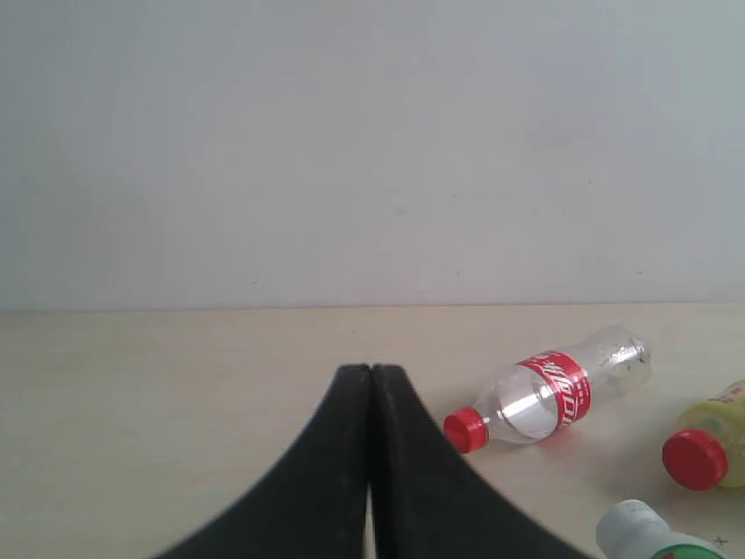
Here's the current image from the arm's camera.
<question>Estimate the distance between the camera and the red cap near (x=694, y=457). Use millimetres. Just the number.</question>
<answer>417</answer>
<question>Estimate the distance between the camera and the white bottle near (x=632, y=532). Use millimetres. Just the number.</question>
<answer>320</answer>
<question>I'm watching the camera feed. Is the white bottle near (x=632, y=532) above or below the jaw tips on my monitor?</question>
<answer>below</answer>
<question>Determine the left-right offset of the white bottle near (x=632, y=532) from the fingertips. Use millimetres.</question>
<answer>143 right</answer>
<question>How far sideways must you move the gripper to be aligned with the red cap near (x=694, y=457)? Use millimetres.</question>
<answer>232 right</answer>
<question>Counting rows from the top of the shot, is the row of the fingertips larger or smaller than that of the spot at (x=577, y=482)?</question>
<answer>smaller</answer>
